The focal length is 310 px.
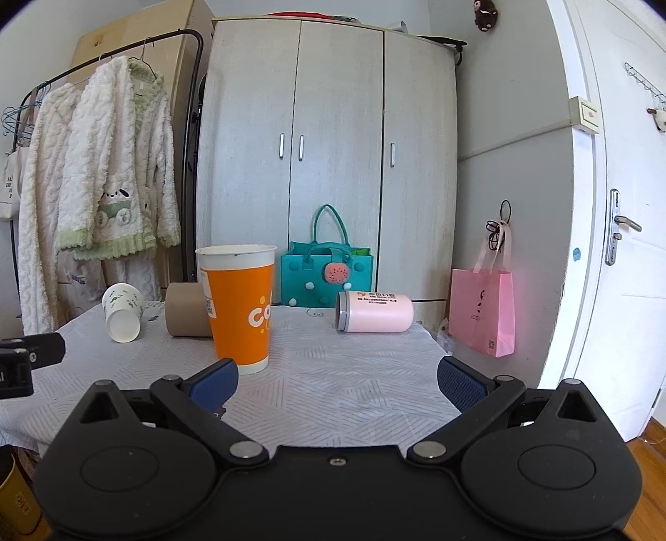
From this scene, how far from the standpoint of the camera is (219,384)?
4.19 inches

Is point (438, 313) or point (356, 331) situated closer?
point (356, 331)

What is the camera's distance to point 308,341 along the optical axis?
0.424m

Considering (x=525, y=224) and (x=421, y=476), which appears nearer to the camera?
(x=421, y=476)

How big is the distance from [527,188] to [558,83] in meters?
0.364

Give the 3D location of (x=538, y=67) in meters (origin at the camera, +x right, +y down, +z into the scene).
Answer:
(0.627, -0.689, 0.611)

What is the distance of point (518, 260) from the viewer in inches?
33.61

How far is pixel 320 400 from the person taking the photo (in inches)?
11.40

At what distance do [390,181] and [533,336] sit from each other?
0.770 meters

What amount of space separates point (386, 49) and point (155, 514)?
144.4 centimetres

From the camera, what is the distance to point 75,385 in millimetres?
237

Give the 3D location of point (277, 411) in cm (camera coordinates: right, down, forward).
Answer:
(-5.3, 11.0, 26.4)

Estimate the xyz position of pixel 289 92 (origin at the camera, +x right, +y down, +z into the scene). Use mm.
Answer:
(-173, -748, 991)

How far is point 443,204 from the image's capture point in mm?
1217

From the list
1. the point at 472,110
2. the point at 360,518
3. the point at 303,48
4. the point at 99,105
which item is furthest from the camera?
the point at 472,110

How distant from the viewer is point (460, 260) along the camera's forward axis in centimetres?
124.4

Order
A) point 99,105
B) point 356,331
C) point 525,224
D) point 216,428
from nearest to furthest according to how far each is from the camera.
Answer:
point 216,428 → point 356,331 → point 99,105 → point 525,224

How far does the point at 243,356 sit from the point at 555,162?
0.885 metres

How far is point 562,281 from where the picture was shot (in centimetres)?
65.5

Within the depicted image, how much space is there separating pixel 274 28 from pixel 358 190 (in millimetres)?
781

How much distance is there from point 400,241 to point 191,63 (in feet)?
4.200

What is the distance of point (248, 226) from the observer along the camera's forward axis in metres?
1.094

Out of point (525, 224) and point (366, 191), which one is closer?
point (525, 224)
